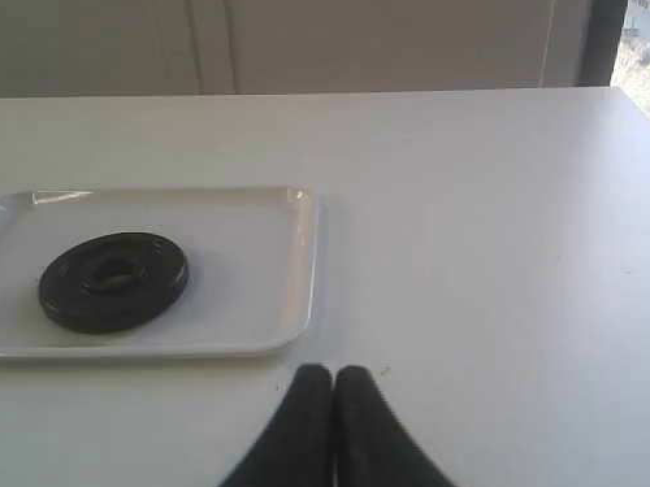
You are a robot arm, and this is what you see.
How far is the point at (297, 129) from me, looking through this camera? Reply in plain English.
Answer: The camera is separated from the point at (297, 129) by 67.4 centimetres.
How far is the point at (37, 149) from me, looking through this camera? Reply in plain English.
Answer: The camera is separated from the point at (37, 149) by 65.2 centimetres.
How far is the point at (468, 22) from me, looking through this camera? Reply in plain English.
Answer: The camera is separated from the point at (468, 22) by 82.9 centimetres.
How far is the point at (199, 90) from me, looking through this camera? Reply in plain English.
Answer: The camera is separated from the point at (199, 90) by 86.8 centimetres.
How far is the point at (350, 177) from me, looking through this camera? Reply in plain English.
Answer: The camera is separated from the point at (350, 177) by 58.0 centimetres.
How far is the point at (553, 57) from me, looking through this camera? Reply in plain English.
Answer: The camera is separated from the point at (553, 57) by 86.2 centimetres.
